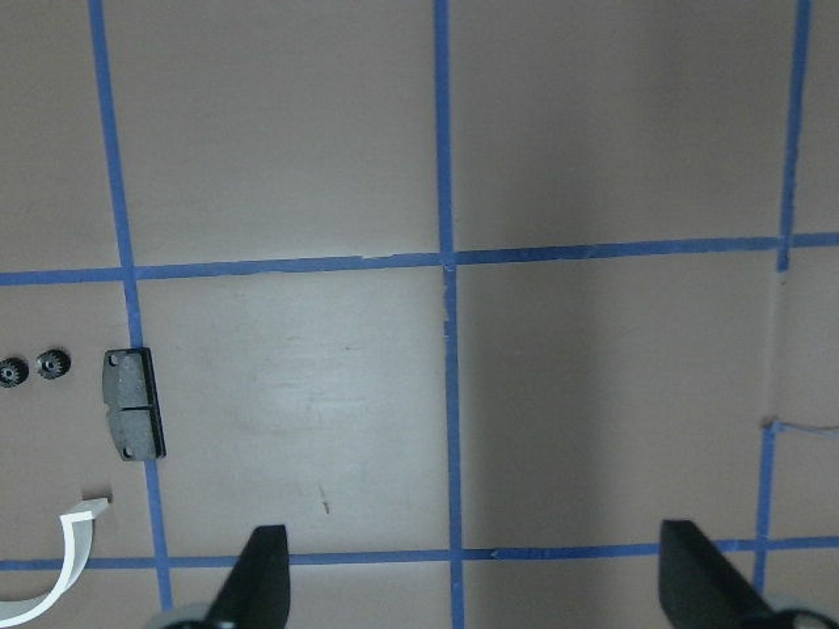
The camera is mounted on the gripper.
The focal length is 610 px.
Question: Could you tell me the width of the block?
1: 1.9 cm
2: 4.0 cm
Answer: 2

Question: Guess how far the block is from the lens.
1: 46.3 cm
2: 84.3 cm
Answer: 1

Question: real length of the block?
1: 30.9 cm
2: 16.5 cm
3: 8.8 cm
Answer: 3

